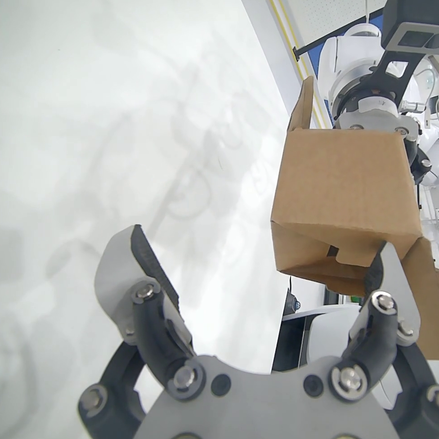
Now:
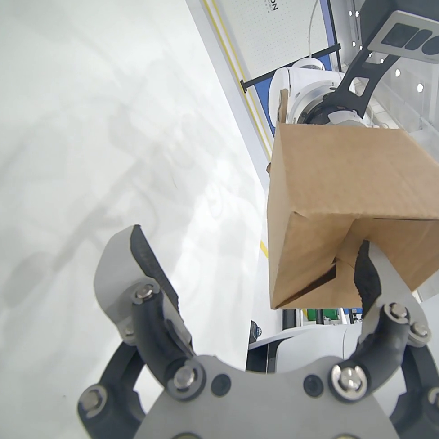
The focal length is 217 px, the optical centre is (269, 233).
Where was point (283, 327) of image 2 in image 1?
[324, 302]
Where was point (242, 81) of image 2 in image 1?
[294, 49]
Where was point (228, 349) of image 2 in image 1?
[264, 313]
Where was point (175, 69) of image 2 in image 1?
[223, 51]
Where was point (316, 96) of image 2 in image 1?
[356, 76]
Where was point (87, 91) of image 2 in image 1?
[148, 85]
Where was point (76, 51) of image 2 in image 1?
[137, 49]
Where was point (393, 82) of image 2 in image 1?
out of view
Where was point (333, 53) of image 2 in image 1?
hidden
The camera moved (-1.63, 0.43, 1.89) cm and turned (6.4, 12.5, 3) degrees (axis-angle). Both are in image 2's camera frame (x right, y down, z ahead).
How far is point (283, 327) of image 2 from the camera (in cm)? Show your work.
In image 1: (324, 302)
Lens distortion: small
Without the rotation = (324, 302) rotated by (-6.4, -12.5, -3) degrees = (281, 325)
Parallax in x = 281 - 283 = -2 px, too small to triangulate
Depth ~ 230.8 cm
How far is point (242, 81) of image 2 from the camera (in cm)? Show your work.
In image 1: (294, 49)
Lens distortion: too large to triangulate
Depth ~ 263.0 cm
